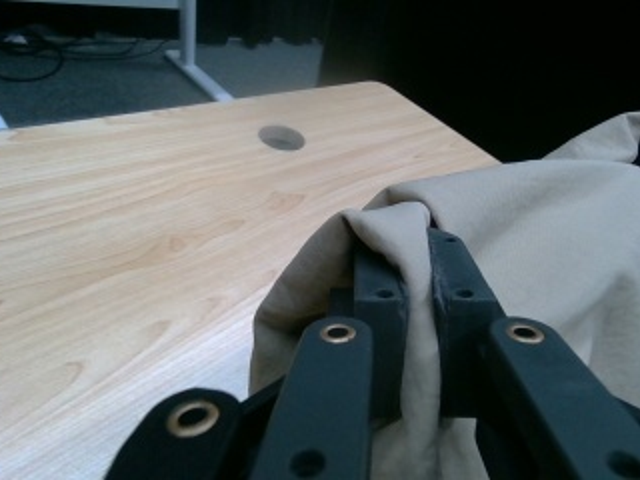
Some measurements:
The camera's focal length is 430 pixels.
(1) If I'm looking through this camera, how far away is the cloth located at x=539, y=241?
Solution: 13.4 centimeters
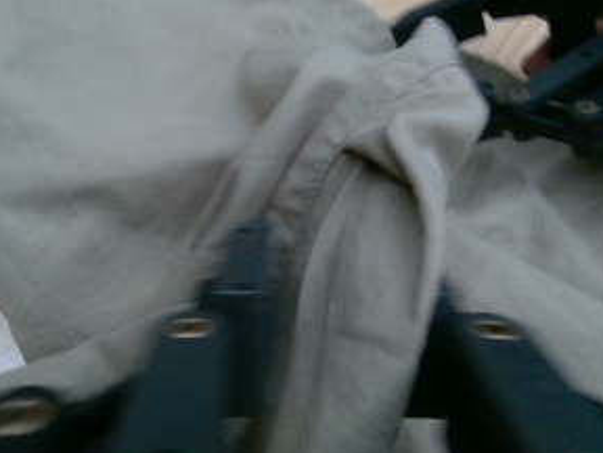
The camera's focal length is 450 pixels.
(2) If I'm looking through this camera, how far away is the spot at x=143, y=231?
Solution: 14.7 centimeters
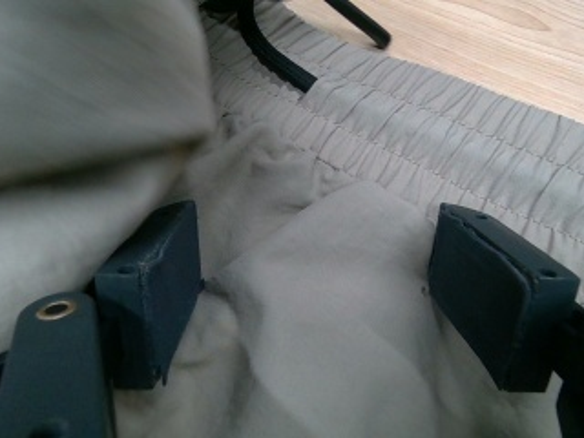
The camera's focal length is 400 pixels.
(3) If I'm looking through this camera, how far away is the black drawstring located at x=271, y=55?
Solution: 14.5 centimeters
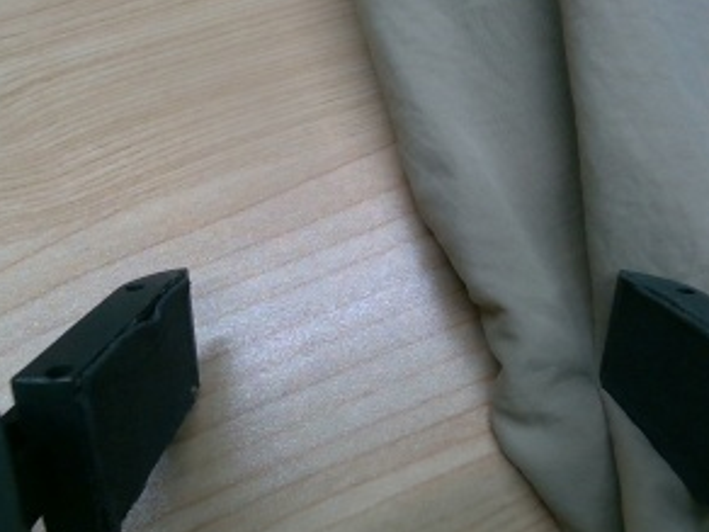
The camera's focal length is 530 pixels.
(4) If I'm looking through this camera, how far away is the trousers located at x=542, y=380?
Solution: 8.7 centimeters
